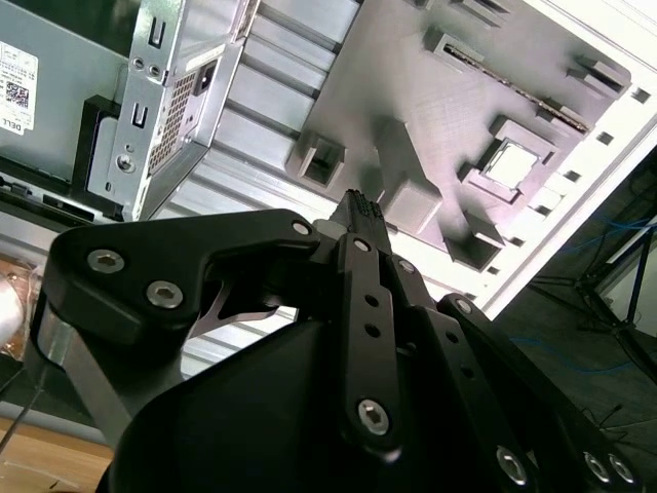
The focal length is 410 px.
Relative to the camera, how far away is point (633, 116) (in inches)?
13.50

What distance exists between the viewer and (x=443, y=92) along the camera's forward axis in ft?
1.09

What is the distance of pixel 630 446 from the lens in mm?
2019

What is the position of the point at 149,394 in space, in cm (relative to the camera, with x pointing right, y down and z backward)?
(-3.0, 2.6, -6.9)

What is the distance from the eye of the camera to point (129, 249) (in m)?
0.08

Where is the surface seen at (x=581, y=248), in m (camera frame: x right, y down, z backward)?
(0.864, 0.013, -1.370)

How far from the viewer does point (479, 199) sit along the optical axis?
0.38 meters

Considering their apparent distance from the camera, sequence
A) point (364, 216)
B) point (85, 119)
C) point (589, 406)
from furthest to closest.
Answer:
point (589, 406)
point (85, 119)
point (364, 216)

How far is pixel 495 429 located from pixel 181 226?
77mm

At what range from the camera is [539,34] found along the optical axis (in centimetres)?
30.6

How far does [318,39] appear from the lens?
32.0 cm

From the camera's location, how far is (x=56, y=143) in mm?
207

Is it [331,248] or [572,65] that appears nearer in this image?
[331,248]

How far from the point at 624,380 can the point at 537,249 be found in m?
1.82

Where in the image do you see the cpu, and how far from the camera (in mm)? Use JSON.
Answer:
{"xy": [510, 165], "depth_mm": 350}

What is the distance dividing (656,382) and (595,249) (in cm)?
47.9

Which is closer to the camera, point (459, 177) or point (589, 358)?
point (459, 177)

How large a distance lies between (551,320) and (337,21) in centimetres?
159.5
